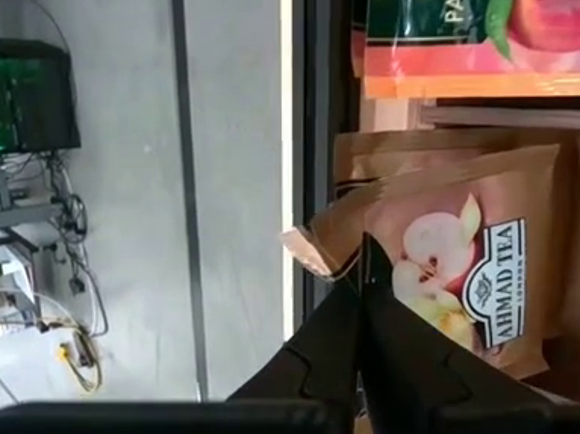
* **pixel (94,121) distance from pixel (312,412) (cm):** 240
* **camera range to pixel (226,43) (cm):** 151
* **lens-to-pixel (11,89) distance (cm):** 217
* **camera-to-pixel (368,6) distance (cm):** 10
